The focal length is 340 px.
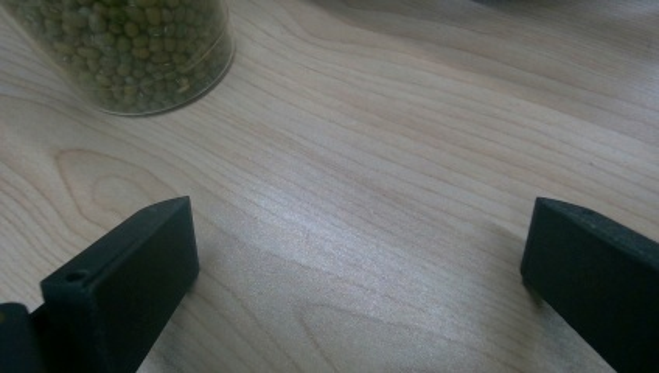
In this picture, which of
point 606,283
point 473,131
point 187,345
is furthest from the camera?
point 473,131

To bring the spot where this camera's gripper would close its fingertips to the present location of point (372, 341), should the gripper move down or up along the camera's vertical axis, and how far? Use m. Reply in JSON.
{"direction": "down", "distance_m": 0.030}

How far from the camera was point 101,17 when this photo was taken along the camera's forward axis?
82mm

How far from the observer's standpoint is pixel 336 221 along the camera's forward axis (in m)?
0.095

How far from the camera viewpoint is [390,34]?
13.0 cm

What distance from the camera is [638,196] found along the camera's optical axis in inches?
3.80

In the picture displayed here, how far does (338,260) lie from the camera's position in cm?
9.0

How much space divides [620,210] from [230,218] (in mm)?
110

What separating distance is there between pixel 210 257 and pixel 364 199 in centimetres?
4.5

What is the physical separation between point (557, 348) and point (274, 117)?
10.0 centimetres

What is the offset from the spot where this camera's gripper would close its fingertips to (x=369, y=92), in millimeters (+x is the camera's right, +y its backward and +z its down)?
(5, -4, -39)

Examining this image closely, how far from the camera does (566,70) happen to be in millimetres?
120

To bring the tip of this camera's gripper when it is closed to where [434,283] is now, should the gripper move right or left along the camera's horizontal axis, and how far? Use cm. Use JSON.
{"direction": "right", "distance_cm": 1.8}

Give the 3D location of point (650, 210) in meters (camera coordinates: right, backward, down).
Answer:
(0.090, -0.094, 0.007)

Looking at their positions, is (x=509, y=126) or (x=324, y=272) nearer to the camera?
(x=324, y=272)

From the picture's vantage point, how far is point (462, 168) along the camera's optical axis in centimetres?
10.2

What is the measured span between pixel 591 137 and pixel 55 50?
158 mm

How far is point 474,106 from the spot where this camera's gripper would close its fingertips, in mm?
52

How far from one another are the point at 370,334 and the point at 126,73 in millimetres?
98

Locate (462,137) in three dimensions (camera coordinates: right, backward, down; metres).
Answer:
(0.042, -0.107, -0.015)

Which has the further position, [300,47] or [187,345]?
[300,47]

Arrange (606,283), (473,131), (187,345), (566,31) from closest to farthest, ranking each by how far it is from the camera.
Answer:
(606,283)
(187,345)
(473,131)
(566,31)

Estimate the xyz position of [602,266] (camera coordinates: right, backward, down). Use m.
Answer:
(0.050, -0.061, 0.015)

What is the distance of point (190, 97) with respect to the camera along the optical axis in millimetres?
113

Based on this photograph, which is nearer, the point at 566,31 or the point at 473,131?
the point at 473,131

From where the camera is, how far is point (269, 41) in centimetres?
12.9

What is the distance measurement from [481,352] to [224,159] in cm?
8.7
